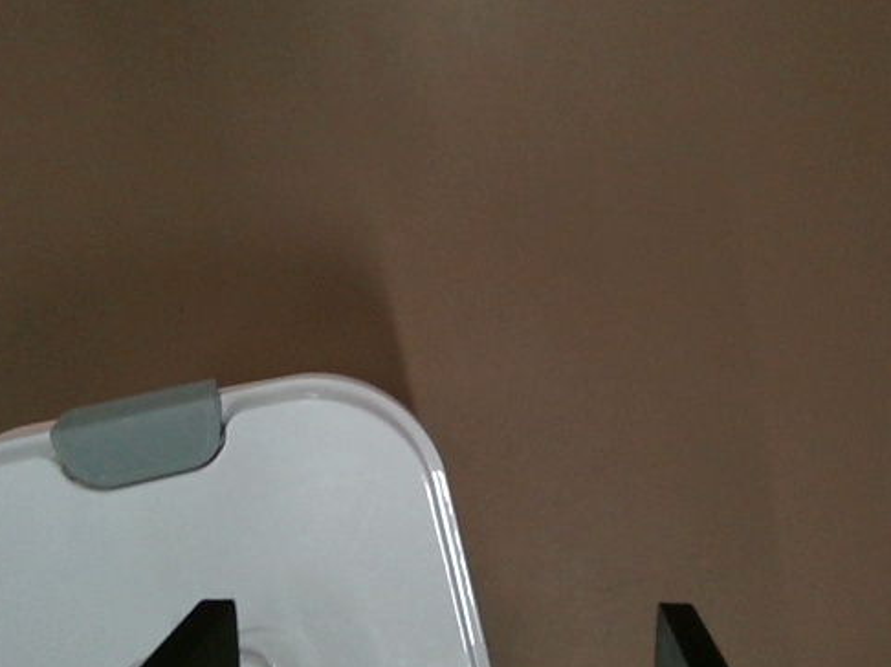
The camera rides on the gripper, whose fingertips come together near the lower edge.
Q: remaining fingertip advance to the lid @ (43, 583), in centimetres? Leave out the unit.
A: 13.3
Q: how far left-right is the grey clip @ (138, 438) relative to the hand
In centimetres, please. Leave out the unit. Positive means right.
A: -13.5
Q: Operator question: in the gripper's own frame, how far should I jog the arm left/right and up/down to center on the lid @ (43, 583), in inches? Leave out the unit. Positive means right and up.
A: [-7.1, -1.6]
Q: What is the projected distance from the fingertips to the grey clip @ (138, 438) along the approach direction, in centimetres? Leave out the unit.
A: 12.8
